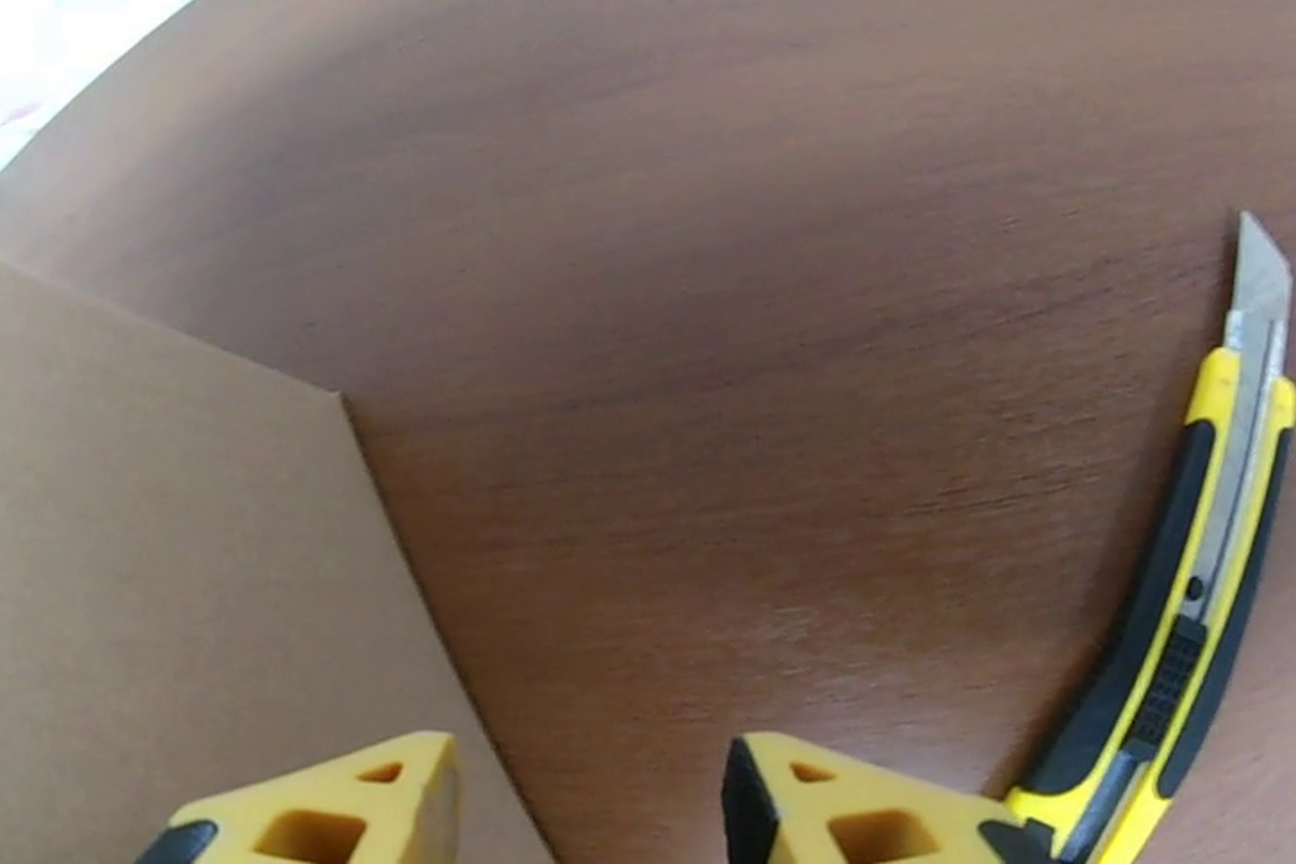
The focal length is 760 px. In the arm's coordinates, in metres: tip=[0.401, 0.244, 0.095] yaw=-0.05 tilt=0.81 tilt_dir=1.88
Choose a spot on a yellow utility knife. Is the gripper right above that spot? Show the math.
Yellow utility knife: at (1106, 779)
Going straight down, the gripper lands at: (742, 676)
Offset right in the image: about 0.086 m
Offset up in the image: about -0.029 m
Image right, in the arm's axes = (cos(yaw), sin(yaw)) = (cos(-0.05), sin(-0.05)) = (0.999, -0.050)
Image up, in the arm's axes = (-sin(yaw), cos(yaw)) = (0.050, 0.999)
Move = offset right * image right + offset up * image up = 0.086 * (0.999, -0.050) + (-0.029) * (0.050, 0.999) = (0.084, -0.033) m
New position = tip + move = (0.401, 0.244) + (0.084, -0.033) = (0.485, 0.211) m
Length of the move = sqrt(0.084^2 + (-0.033)^2) = 0.090 m
Lined up (within 0.02 m)? 0.090 >= 0.02, so no
